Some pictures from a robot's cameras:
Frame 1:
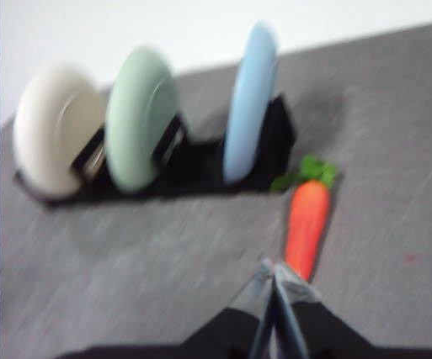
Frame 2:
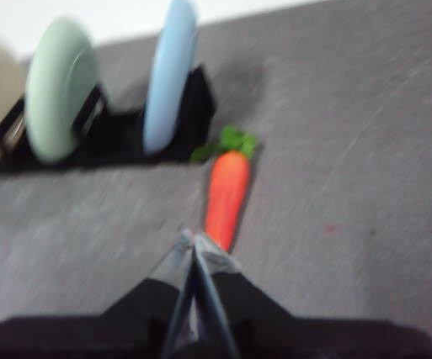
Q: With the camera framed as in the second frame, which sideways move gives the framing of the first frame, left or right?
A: left
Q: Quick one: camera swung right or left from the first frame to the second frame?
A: right
